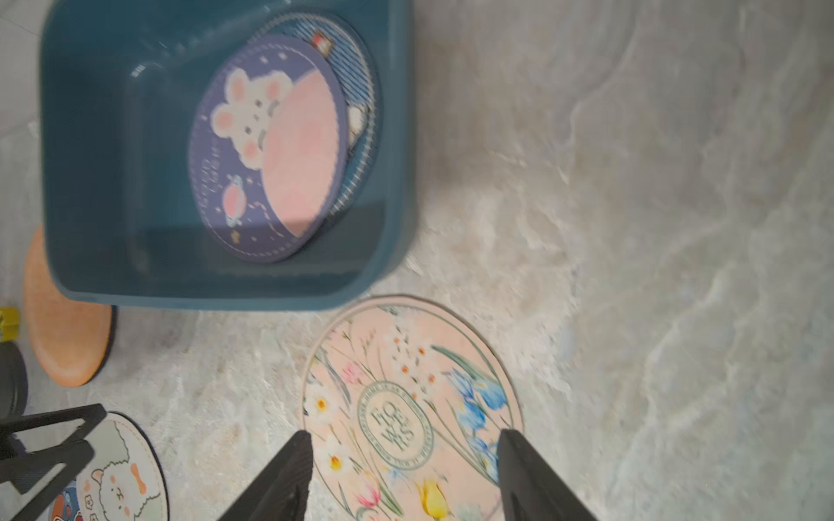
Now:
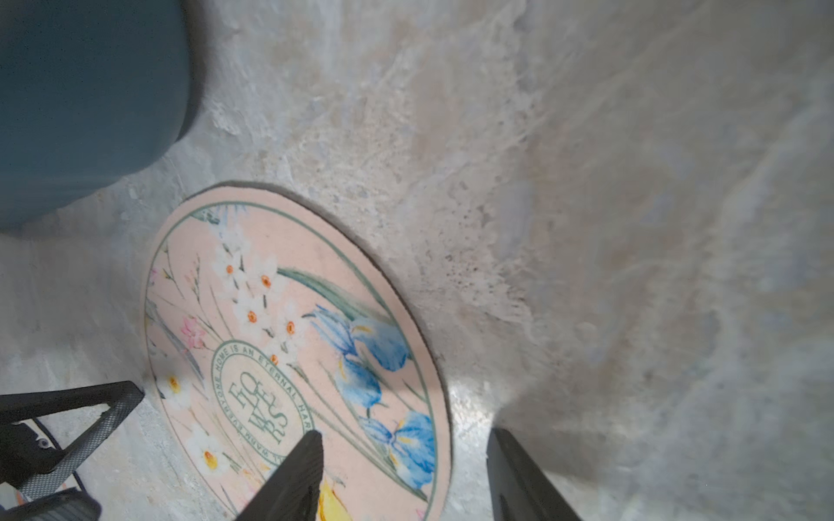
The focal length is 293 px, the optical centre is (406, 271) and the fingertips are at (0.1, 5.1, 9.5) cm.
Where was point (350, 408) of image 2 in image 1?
[462, 429]
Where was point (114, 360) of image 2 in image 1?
[262, 383]
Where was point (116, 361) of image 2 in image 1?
[264, 385]
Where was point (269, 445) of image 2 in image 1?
[393, 452]
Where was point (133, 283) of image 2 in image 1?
[306, 335]
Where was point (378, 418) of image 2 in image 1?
[480, 437]
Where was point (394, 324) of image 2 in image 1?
[499, 384]
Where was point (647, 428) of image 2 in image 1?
[621, 448]
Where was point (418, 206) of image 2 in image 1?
[519, 330]
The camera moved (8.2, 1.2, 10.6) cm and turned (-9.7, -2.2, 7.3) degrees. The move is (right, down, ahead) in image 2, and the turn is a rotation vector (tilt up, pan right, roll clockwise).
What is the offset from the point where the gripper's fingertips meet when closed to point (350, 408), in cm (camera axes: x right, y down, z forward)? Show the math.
Match in image 1: (462, 429)
Lens distortion: small
With the camera's turn undone = (462, 429) rotated by (9.7, 2.2, -7.3) degrees = (485, 363)
Shift in x = 485 - 350 = 135 px
Pixels from centre = 485 - 406 = 79 px
Depth = (focal length · move right - pixels from centre · move ahead) / shift = (293 · 8.2 - 79 · 10.6) / 135 = (2402.6 - 837.4) / 135 = 1565.2 / 135 = 11.6 cm
Right of the camera ≈ -2.2 cm
Down from the camera ≈ 5.0 cm
Offset = (right, down, depth) - fingertips = (-2.2, 5.0, 11.6) - (0.1, 5.1, 9.5) = (-2.3, -0.1, 2.1) cm
Would closing now pinch that exact spot? no
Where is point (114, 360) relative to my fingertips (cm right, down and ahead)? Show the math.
Match in image 1: (262, 383)
Lens distortion: small
With the camera's turn undone = (262, 383) rotated by (9.7, 2.2, -7.3) degrees = (294, 343)
Shift in x = 294 - 114 = 180 px
Pixels from centre = 294 - 406 = -112 px
Depth = (focal length · move right - pixels from centre · move ahead) / shift = (293 · 8.2 - (-112) · 10.6) / 180 = (2402.6 - (-1187.2)) / 180 = 3589.8 / 180 = 19.9 cm
Right of the camera ≈ -20.0 cm
Down from the camera ≈ 5.6 cm
Offset = (right, down, depth) - fingertips = (-20.0, 5.6, 19.9) - (0.1, 5.1, 9.5) = (-20.1, 0.5, 10.4) cm
Would closing now pinch that exact spot? no
